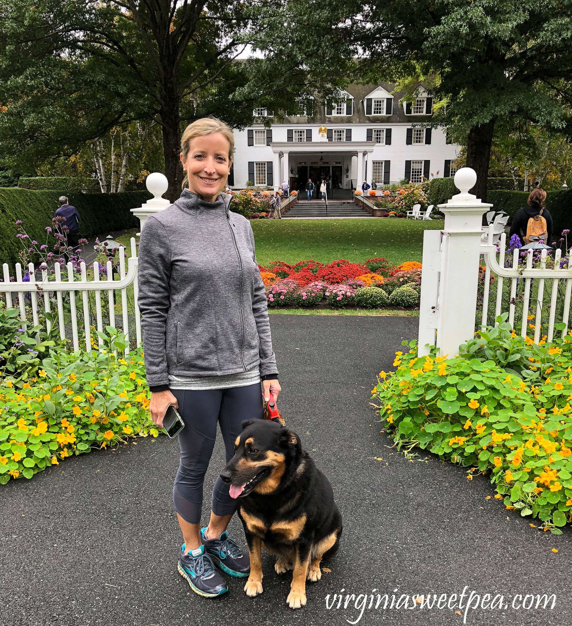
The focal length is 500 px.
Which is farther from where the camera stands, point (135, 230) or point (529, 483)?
point (135, 230)

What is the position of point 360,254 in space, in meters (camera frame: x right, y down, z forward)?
(2.19, -1.72, 14.69)

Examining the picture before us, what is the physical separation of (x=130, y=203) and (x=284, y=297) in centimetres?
2068

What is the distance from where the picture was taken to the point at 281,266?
1075 cm

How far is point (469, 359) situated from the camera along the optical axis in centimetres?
420

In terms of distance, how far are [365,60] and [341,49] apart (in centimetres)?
358

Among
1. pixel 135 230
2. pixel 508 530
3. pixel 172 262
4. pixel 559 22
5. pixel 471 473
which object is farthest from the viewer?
pixel 135 230

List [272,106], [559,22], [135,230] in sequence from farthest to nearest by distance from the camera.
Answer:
1. [135,230]
2. [272,106]
3. [559,22]

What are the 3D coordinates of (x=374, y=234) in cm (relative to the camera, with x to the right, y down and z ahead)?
(347, -307, 1962)

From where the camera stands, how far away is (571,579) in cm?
252

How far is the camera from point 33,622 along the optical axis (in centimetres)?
226

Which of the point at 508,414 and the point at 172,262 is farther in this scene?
the point at 508,414

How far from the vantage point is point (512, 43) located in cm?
1342

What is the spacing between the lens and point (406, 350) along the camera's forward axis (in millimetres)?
6336

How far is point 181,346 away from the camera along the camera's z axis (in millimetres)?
2172

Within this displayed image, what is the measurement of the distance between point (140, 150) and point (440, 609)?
1135 inches

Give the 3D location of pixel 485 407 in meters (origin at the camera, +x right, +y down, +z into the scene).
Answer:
(1.42, 0.67, 3.56)

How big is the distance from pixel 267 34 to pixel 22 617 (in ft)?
48.0

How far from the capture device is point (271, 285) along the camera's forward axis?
9148mm

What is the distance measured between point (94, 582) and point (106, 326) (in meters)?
2.55

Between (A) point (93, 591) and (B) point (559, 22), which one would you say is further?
(B) point (559, 22)

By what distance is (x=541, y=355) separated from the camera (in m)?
4.29

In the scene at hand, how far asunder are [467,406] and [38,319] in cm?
392
